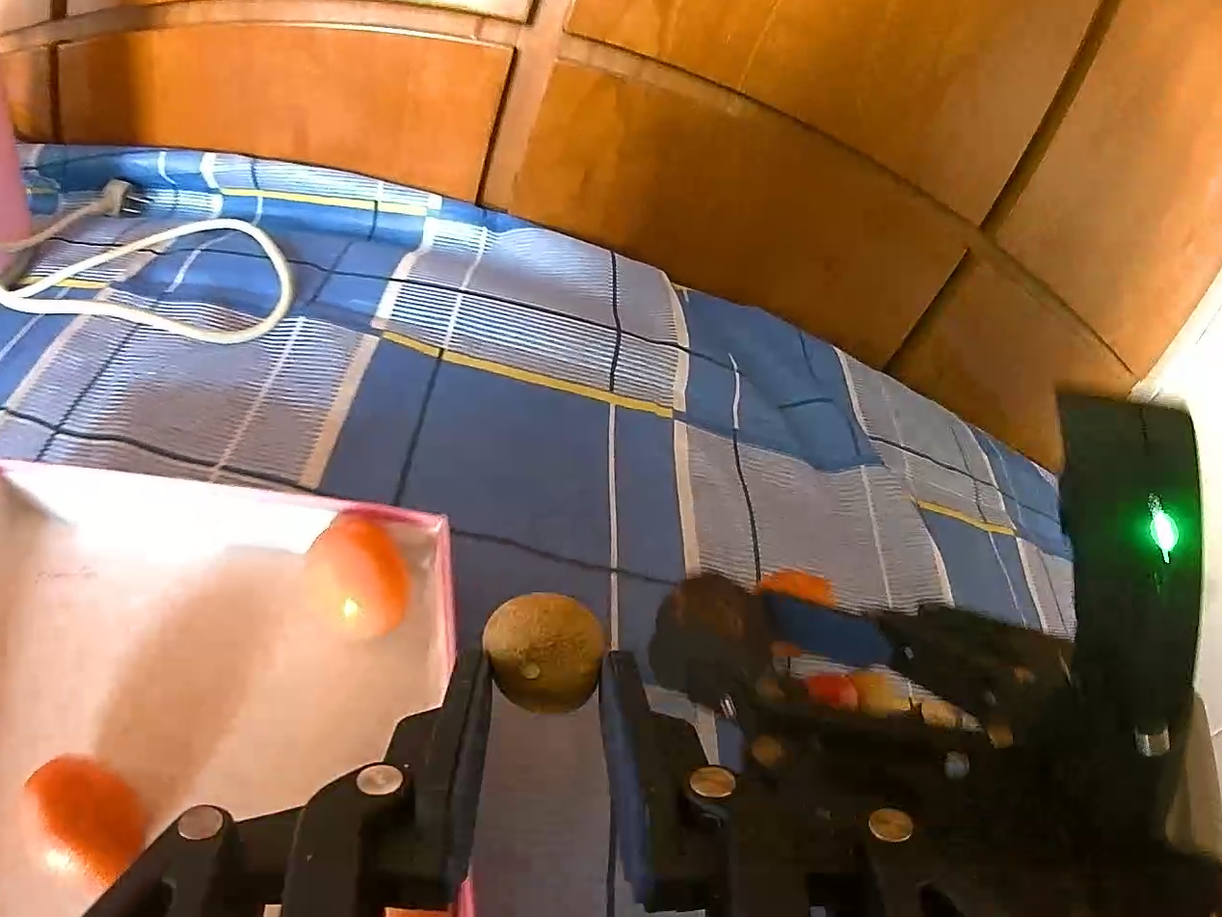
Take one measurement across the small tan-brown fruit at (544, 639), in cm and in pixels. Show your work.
Actual size ≈ 2.6 cm
Edge pixels: (527, 712), (555, 593)
Size in pixels = √((555 - 527)² + (712 - 593)²) = 122 px
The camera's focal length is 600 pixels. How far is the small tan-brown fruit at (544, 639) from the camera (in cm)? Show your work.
Depth = focal length · actual size / size in pixels = 600 · 2.6 / 122 = 12.8 cm
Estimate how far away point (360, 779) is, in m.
0.076
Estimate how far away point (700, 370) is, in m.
0.340
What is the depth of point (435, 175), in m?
0.369
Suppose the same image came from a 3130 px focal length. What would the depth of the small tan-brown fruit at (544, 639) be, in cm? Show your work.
Depth = focal length · actual size / size in pixels = 3130 · 2.6 / 122 = 66.7 cm
